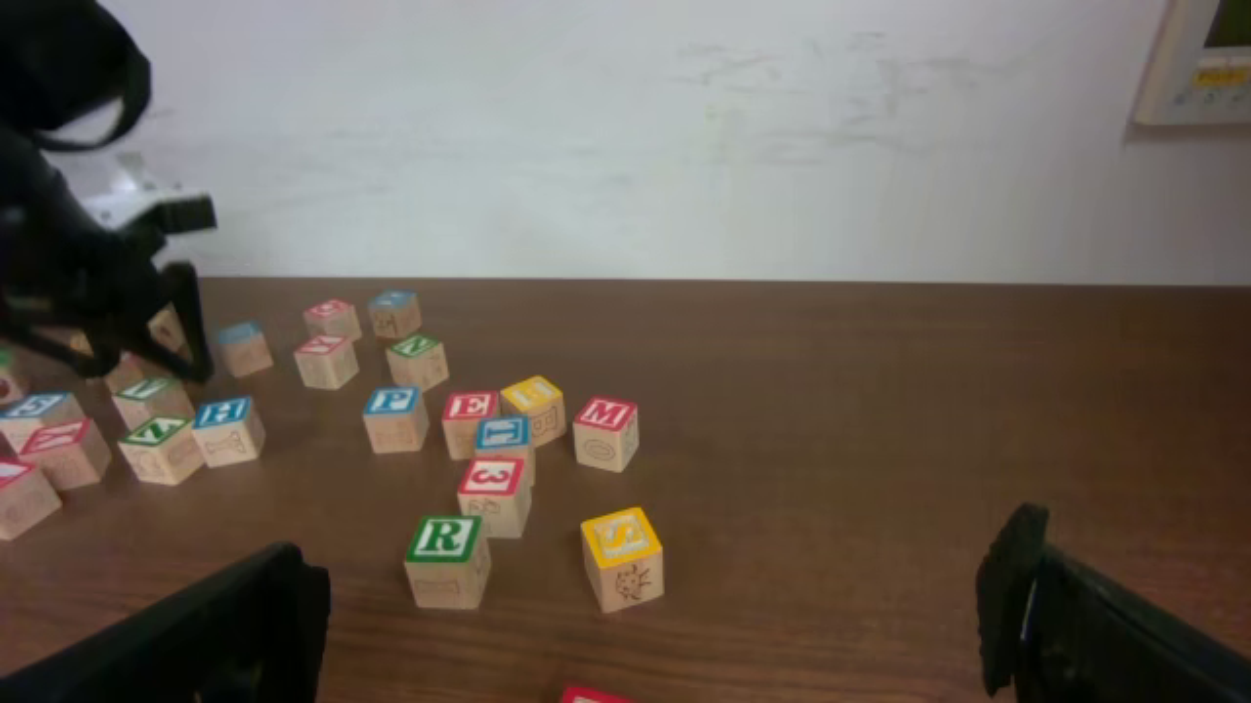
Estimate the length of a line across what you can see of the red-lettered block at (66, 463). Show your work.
Actual span ≈ 3.9 cm
Edges: (58, 426), (72, 487)
Span in pixels = √((72 - 58)² + (487 - 426)²) = 63 px
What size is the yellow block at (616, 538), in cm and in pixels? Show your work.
Actual span ≈ 2.9 cm
Edges: (591, 546), (651, 528)
Span in pixels = √((651 - 591)² + (546 - 528)²) = 63 px
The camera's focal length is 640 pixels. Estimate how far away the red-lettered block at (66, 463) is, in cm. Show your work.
Distance from the camera = focal length · actual span / span in pixels = 640 · 3.9 / 63 = 39.6 cm
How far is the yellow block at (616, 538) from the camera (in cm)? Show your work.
Distance from the camera = focal length · actual span / span in pixels = 640 · 2.9 / 63 = 29.5 cm
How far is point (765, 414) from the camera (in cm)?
42.5
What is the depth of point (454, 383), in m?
0.479
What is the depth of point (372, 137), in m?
0.601
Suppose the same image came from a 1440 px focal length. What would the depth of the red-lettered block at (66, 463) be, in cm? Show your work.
Distance from the camera = focal length · actual span / span in pixels = 1440 · 3.9 / 63 = 89.1 cm
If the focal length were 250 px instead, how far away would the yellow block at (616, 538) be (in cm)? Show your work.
Distance from the camera = focal length · actual span / span in pixels = 250 · 2.9 / 63 = 11.5 cm
